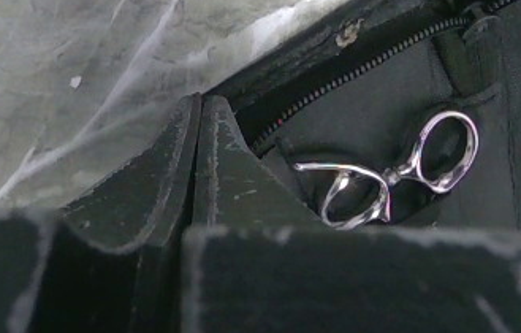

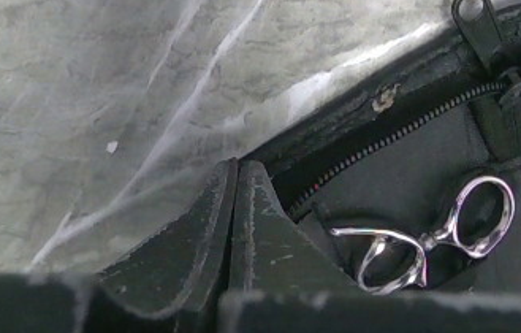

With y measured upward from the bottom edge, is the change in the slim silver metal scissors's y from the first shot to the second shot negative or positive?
negative
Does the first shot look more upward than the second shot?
no
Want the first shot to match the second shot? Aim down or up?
up
